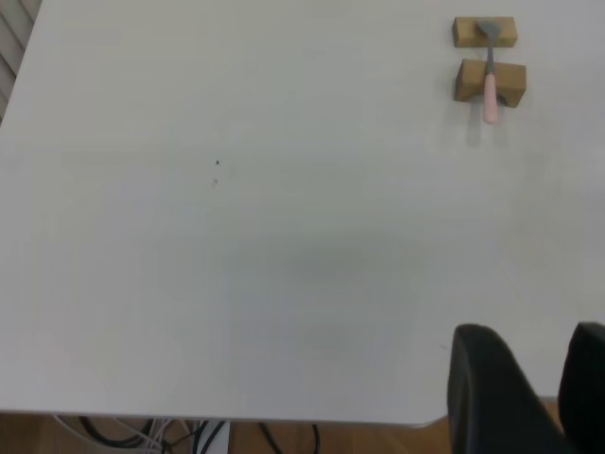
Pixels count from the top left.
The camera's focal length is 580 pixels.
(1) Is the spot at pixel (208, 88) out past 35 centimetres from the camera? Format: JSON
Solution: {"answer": true}
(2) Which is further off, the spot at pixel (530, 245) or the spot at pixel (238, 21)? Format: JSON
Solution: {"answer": "spot at pixel (238, 21)"}
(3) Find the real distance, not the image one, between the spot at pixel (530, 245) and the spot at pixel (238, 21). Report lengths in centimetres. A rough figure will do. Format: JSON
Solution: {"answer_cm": 38}
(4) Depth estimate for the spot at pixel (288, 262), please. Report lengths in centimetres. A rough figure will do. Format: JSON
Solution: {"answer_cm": 51}
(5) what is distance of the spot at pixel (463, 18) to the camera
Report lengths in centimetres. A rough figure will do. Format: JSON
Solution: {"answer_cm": 62}
